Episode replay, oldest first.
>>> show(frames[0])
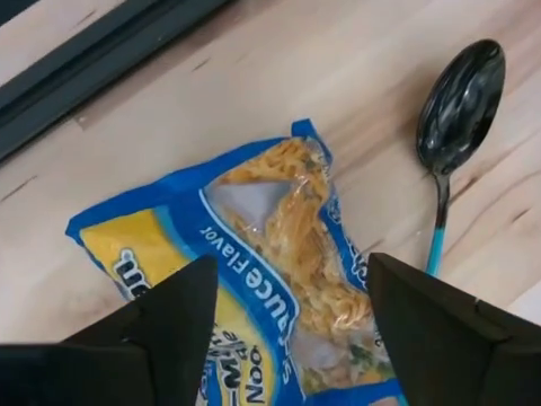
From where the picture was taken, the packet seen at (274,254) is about 13.5 cm away.
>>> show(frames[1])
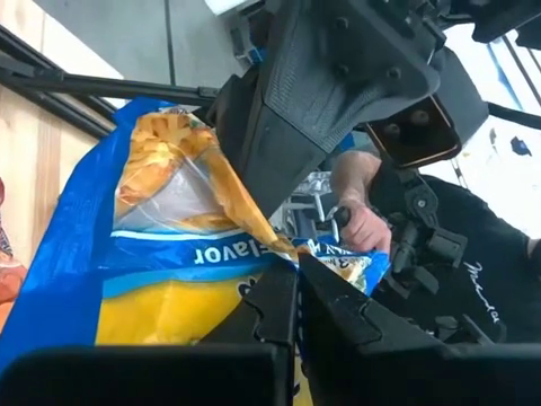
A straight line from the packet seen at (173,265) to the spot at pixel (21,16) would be 60.6 cm long.
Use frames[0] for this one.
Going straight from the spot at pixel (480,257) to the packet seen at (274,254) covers 13.8 cm.
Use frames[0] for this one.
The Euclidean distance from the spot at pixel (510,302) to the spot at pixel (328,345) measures 13.6 cm.
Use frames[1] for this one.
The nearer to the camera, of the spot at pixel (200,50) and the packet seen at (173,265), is the packet seen at (173,265).
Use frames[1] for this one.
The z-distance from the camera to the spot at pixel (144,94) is 52.2 cm.
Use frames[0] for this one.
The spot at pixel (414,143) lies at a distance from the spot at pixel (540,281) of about 11.9 cm.
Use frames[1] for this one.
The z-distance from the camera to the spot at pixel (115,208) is 10.6 cm.
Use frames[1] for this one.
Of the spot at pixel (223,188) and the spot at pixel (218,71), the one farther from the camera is the spot at pixel (218,71).
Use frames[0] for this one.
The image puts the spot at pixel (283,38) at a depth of 17.0 cm.
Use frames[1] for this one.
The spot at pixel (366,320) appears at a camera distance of 6.6 cm.
